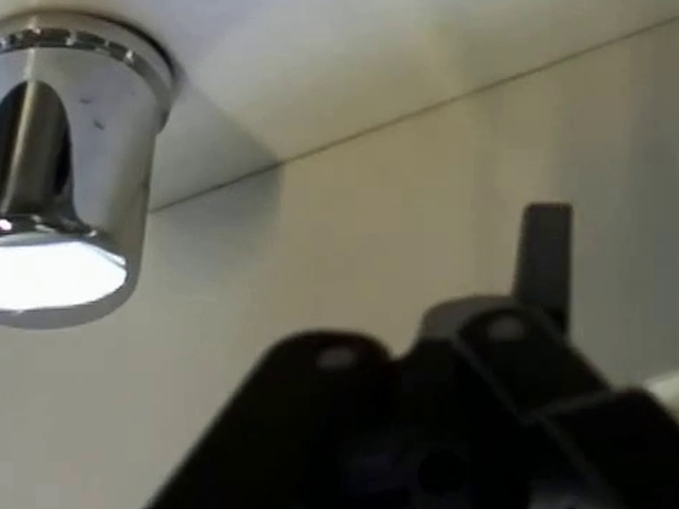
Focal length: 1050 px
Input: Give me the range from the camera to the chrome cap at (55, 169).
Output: About 243 mm.
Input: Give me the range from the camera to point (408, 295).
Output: About 272 mm.
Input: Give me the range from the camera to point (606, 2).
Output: About 266 mm.
